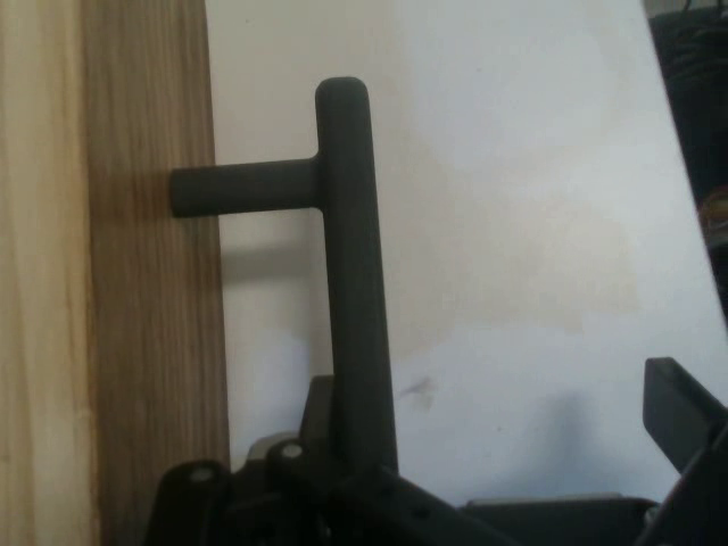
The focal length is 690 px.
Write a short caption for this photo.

A robot gripper at a dark bar handle

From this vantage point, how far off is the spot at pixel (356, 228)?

16.0 centimeters

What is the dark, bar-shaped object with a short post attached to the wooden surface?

A handle

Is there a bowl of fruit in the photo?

No

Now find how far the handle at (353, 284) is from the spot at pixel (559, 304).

11.0 centimeters

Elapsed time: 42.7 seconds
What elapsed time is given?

42.7 seconds

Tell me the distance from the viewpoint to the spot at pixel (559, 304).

24.1 centimeters

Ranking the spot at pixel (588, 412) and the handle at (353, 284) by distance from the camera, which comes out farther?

The spot at pixel (588, 412)

